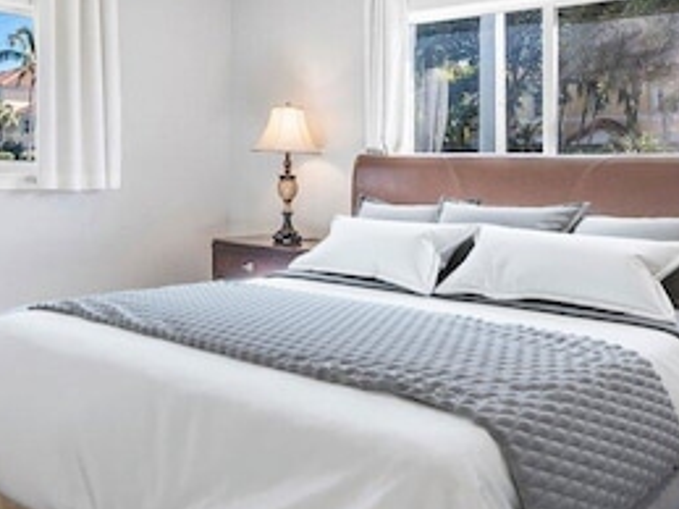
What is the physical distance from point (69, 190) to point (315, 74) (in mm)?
1576

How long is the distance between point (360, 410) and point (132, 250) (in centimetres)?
340

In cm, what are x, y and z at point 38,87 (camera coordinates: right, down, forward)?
(-163, -91, 431)

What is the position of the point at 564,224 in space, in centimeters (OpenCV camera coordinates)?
(93, -13, 331)

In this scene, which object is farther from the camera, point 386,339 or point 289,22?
point 289,22

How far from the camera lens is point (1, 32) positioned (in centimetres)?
427

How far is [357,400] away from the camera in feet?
5.93

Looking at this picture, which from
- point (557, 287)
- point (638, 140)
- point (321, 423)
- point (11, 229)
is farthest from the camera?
point (11, 229)

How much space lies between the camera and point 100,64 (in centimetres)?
442

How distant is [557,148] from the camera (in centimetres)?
389

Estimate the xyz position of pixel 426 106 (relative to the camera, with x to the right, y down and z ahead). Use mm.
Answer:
(481, -831, 4416)

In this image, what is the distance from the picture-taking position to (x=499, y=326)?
2.48 meters

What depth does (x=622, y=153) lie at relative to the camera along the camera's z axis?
12.0 feet

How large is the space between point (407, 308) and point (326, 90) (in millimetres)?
2284

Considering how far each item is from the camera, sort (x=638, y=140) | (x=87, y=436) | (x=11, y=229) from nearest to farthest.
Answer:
(x=87, y=436) < (x=638, y=140) < (x=11, y=229)

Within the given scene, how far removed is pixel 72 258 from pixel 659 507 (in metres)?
3.49

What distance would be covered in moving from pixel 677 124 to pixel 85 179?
10.0ft

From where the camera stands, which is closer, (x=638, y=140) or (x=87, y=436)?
(x=87, y=436)

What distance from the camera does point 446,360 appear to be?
2049 mm

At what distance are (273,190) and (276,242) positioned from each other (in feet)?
2.25

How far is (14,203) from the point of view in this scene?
14.2 ft

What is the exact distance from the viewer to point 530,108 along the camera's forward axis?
13.1 ft

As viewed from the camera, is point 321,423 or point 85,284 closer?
point 321,423
